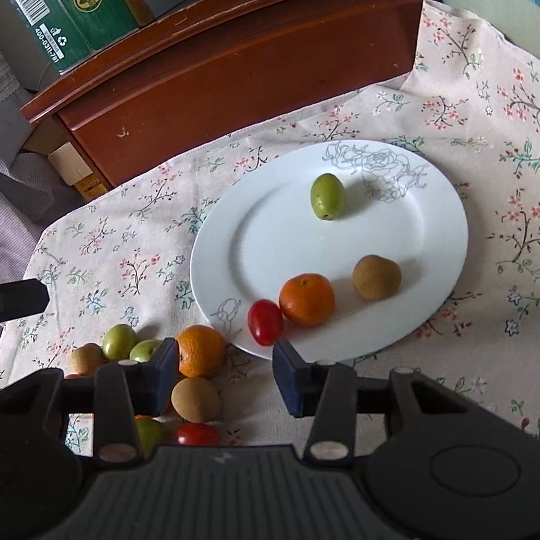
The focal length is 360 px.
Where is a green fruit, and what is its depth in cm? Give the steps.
Position in the image: (328, 193)
Opposite edges: (327, 173), (327, 220)
Apparent size = 220 - 173 = 47 px
True size ≈ 3.5 cm
Distance = focal length · true size / apparent size = 360 · 3.5 / 47 = 26.8 cm
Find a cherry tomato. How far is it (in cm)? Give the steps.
Position in the image: (263, 318)
Opposite edges: (249, 330), (281, 314)
Apparent size = √((281 - 249)² + (330 - 314)²) = 36 px
True size ≈ 2.0 cm
Distance = focal length · true size / apparent size = 360 · 2.0 / 36 = 20.0 cm
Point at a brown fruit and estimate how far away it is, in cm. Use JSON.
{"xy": [376, 278], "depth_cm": 18.9}
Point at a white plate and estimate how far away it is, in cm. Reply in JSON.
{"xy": [263, 235], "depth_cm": 27.8}
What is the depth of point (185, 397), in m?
0.195
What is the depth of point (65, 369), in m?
0.287
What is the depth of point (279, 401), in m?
0.193
